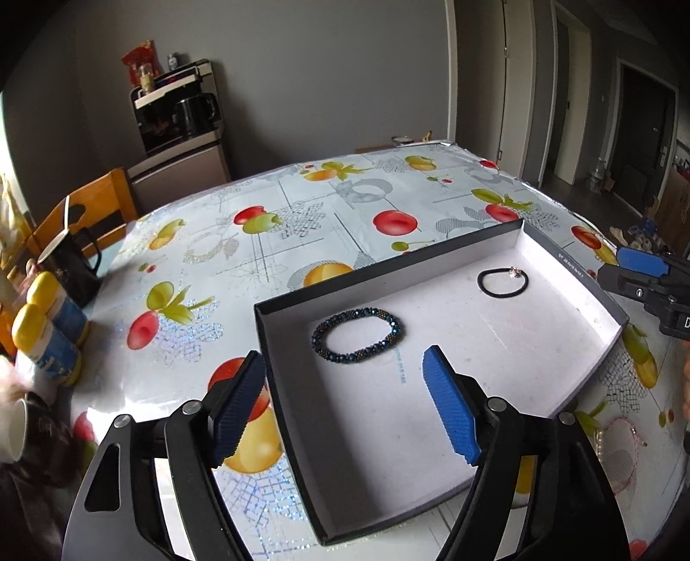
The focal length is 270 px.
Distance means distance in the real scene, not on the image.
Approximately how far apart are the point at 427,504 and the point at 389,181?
0.431 m

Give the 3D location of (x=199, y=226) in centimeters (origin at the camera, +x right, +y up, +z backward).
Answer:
(-23.8, 9.7, -37.9)

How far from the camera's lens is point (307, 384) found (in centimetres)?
18.5

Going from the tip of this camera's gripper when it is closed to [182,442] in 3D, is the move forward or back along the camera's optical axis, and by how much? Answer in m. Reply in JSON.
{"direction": "back", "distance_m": 0.076}

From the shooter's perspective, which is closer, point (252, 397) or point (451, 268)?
point (252, 397)

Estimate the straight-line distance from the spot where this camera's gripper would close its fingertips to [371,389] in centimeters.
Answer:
6.5

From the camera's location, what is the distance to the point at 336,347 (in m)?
0.206

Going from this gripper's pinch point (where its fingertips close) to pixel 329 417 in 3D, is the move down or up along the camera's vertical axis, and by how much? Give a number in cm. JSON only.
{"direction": "down", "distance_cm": 5.6}

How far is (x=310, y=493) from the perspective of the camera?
122 mm

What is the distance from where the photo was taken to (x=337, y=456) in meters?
0.147

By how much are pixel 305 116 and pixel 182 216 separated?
3.288 feet

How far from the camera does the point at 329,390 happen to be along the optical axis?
0.181m

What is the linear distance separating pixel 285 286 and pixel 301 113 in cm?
119.9

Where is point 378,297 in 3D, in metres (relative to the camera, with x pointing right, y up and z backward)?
(0.029, -0.010, -0.235)

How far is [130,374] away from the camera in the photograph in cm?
19.6

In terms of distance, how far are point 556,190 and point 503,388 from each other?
2.899m

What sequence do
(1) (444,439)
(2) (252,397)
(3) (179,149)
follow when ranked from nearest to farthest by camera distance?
(2) (252,397)
(1) (444,439)
(3) (179,149)

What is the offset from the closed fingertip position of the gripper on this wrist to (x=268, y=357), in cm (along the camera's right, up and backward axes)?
(-5.3, -1.4, -4.3)

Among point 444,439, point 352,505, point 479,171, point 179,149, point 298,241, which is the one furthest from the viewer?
point 179,149

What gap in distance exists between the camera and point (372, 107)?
118.1 centimetres

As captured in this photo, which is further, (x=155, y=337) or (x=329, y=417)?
(x=155, y=337)

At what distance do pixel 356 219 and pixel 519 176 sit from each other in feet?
7.488

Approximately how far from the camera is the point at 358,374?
188 millimetres

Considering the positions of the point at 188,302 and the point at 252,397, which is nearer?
the point at 252,397

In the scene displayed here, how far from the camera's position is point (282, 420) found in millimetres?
138

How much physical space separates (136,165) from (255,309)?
98.2 cm

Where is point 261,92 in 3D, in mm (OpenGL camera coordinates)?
(-395, 904, -960)
